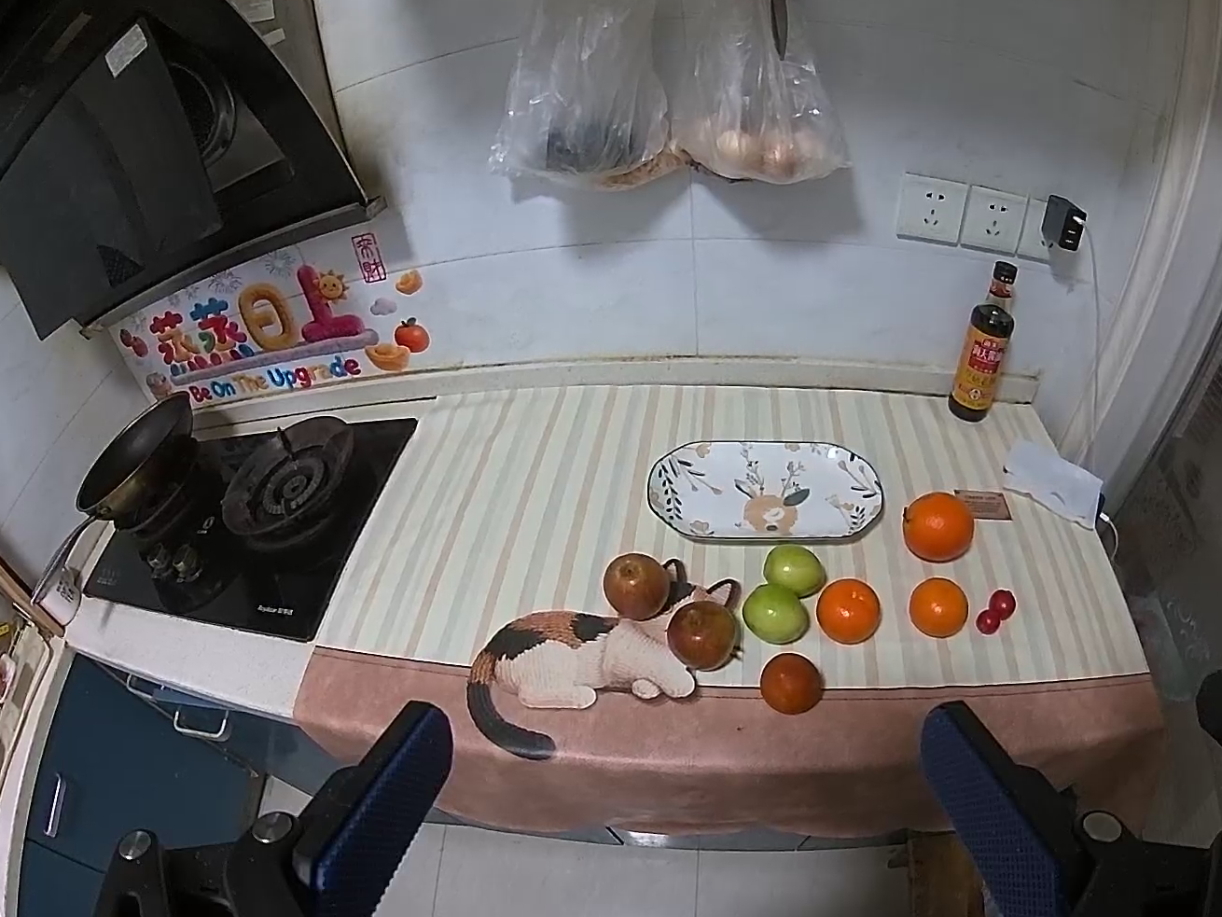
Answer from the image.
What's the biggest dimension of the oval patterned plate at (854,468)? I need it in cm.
It's 28.2 centimeters long.

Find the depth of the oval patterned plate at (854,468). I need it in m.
0.678 meters.

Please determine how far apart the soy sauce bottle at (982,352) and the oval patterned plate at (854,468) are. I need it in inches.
It comes to 10.2 inches.

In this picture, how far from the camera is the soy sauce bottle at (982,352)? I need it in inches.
Roughly 26.5 inches.

